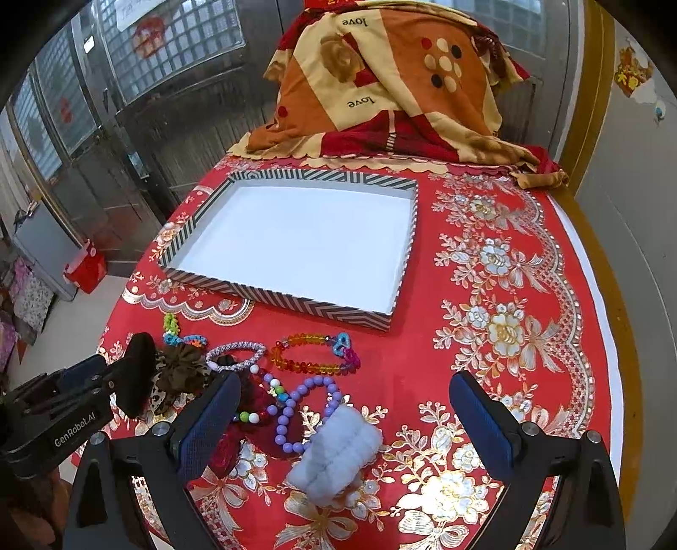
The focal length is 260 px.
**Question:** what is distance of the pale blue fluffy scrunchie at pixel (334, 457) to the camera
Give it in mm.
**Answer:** Around 168 mm.

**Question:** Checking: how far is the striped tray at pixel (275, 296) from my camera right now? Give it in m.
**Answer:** Around 0.260 m.

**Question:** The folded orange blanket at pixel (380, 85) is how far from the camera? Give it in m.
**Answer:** Around 0.420 m.

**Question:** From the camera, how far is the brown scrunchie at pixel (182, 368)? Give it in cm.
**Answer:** Around 20.7 cm.

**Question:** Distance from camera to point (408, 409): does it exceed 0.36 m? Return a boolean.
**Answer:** False

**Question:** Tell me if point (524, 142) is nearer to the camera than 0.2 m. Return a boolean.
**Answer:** False

